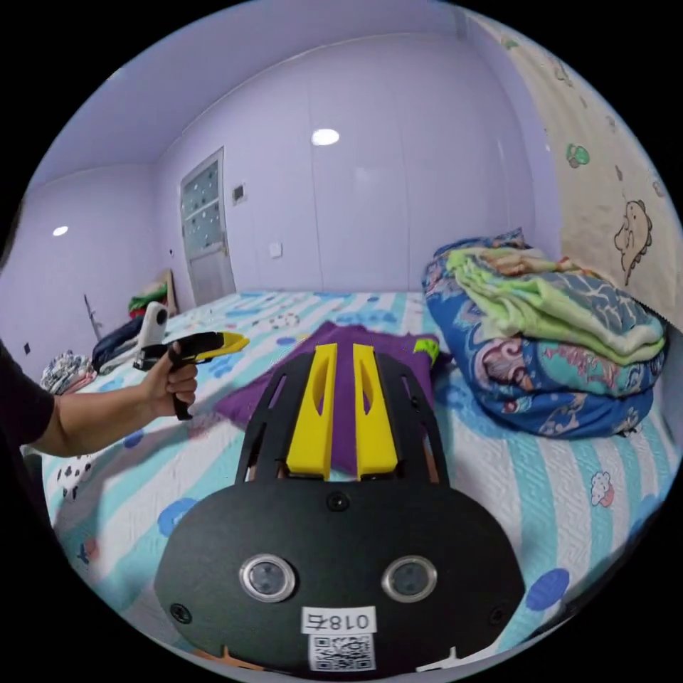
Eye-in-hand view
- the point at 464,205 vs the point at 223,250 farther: the point at 223,250
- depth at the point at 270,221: 1.26 meters
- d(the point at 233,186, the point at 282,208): 0.65 meters
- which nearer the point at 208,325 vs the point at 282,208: the point at 208,325
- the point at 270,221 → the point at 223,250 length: 0.66 meters
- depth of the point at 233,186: 1.23 meters
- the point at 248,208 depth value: 1.27 meters
